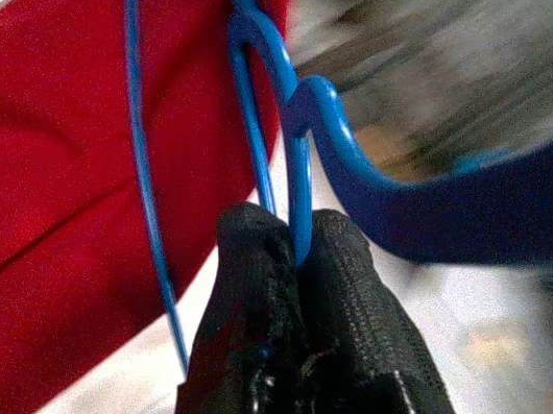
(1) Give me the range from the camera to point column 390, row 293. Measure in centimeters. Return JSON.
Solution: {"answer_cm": 7.0}
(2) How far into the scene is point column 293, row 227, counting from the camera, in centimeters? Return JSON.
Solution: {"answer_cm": 7.9}
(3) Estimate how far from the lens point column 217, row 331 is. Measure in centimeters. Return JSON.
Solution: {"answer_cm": 6.4}
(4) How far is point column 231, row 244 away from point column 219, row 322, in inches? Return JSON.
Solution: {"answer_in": 0.7}
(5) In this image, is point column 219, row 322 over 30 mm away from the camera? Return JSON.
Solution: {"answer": true}
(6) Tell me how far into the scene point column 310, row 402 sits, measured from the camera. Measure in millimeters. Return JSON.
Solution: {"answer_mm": 62}
